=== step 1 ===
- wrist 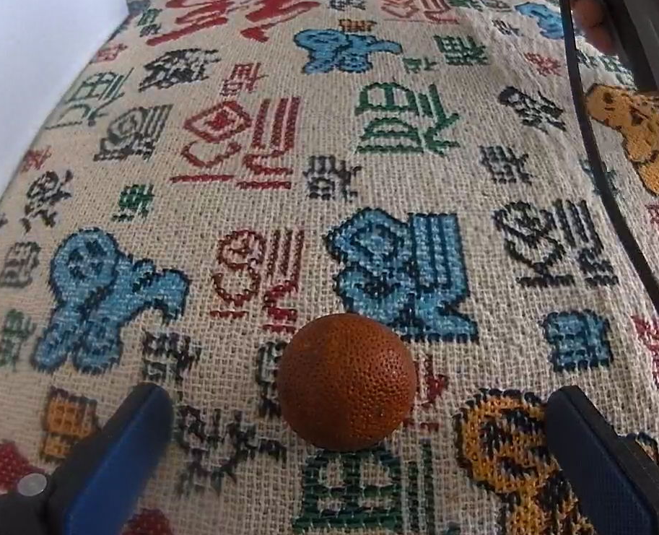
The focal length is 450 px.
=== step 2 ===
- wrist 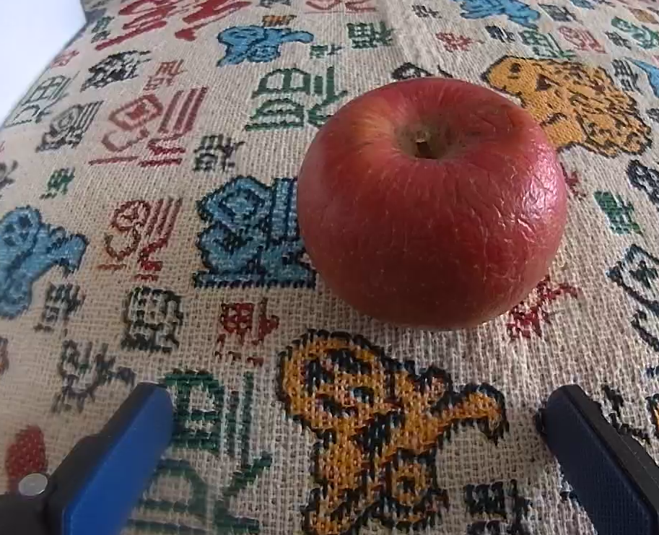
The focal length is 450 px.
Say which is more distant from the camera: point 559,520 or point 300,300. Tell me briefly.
It would be point 300,300.
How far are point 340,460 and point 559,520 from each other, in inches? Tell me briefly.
Looks like 2.4in.
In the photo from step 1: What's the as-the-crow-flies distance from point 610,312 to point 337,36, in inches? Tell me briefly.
It comes to 8.2in.
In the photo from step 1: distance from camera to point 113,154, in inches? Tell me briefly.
Somewhere near 7.2in.
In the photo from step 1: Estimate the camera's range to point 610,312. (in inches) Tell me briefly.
Roughly 4.8in from the viewpoint.
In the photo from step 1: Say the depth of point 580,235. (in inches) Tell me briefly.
About 5.6in.
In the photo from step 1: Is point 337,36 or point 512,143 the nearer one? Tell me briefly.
The nearer one is point 512,143.
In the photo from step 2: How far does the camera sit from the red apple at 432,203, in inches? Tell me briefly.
Roughly 3.4in.
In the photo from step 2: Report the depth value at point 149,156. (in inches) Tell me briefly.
Estimated at 7.2in.
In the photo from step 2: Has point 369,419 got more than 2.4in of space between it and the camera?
yep
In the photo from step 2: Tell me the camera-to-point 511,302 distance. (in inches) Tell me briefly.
Point 511,302 sits about 3.8in away.
